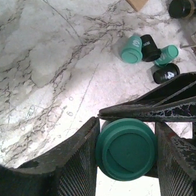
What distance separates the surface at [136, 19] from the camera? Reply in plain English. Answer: The surface at [136, 19] sits 42.3 cm from the camera.
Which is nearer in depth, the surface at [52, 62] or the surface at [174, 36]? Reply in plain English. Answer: In this photo, of the surface at [52, 62] and the surface at [174, 36], the one closer to the camera is the surface at [52, 62].
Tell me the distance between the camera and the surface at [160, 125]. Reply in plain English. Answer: Relative to the camera, the surface at [160, 125] sits at a depth of 12.1 cm.
